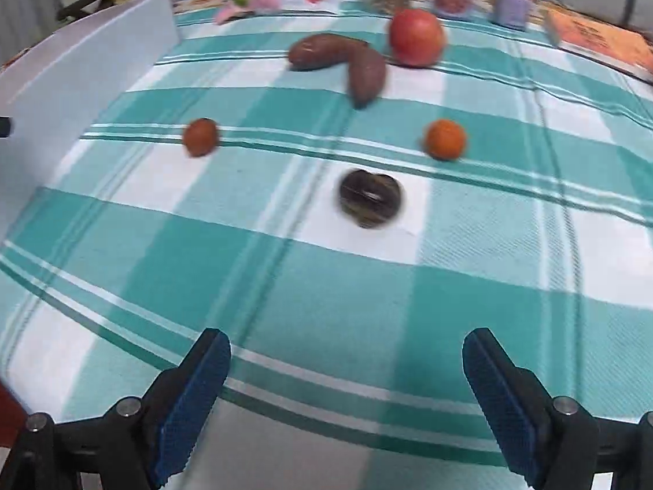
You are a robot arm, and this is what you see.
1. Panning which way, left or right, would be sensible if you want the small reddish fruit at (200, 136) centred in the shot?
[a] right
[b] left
b
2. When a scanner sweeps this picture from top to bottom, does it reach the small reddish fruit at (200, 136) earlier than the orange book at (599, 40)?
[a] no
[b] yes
a
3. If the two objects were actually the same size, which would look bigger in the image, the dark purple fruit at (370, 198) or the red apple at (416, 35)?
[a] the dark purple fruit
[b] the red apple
a
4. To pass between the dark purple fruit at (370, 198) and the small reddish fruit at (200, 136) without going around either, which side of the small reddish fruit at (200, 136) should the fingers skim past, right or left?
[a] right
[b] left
a
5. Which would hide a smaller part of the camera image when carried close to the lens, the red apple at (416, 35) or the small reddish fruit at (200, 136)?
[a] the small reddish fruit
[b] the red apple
a
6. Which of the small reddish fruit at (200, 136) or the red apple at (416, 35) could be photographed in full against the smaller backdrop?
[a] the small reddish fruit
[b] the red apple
a
